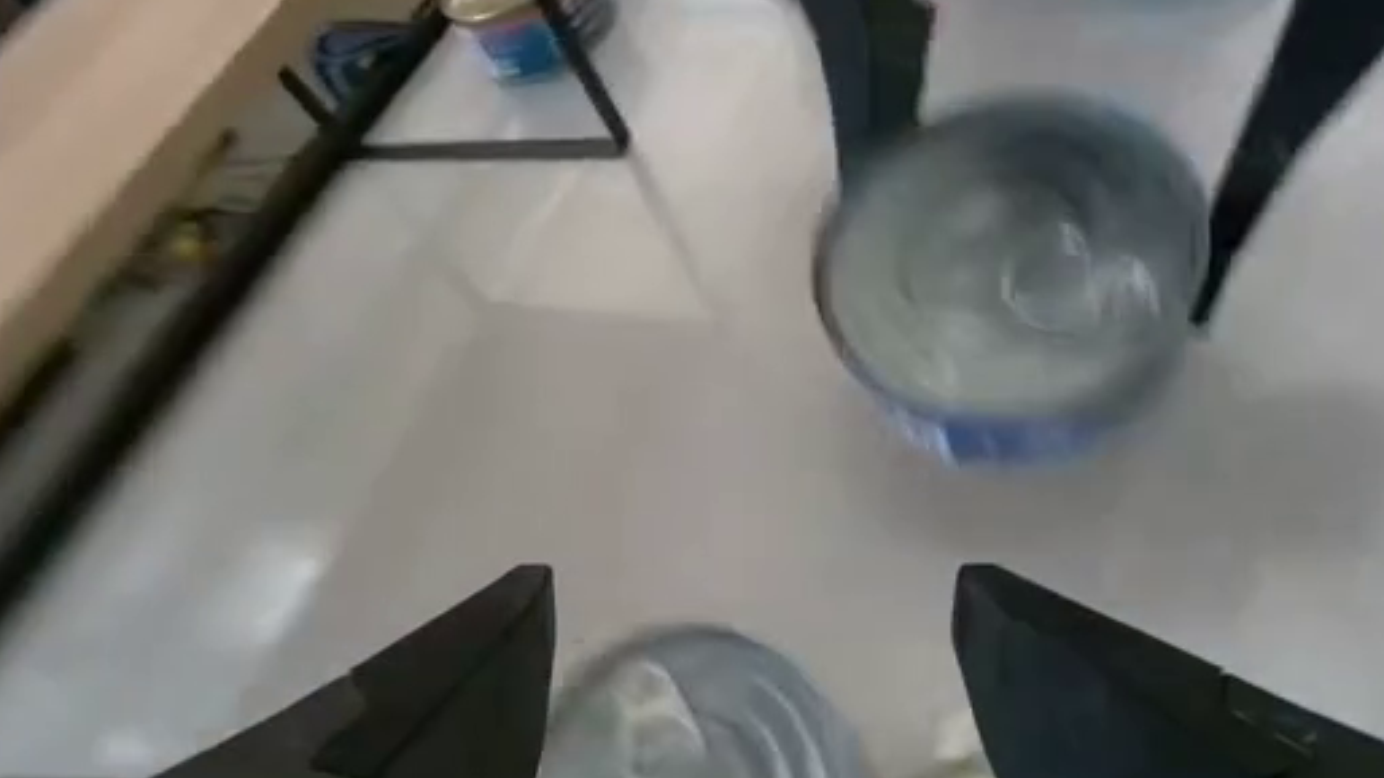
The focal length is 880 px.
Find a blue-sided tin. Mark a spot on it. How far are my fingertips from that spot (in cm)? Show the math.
Where the fingertips would meet: pixel (759, 600), depth ~ 11.0 cm
Blue-sided tin: pixel (1013, 238), depth ~ 21.5 cm
Ahead = object depth - fingertip depth = 21.5 - 11.0 = 10.5 cm
Right of the fingertips ~ 7.3 cm
Down from the fingertips ~ -7.1 cm
Total distance = sqrt(ahead**2 + right**2 + down**2) = sqrt(10.5**2 + 7.3**2 + (-7.1)**2) = 14.6 cm
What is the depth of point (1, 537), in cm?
41.2
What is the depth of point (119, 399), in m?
0.442
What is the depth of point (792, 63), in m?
0.404
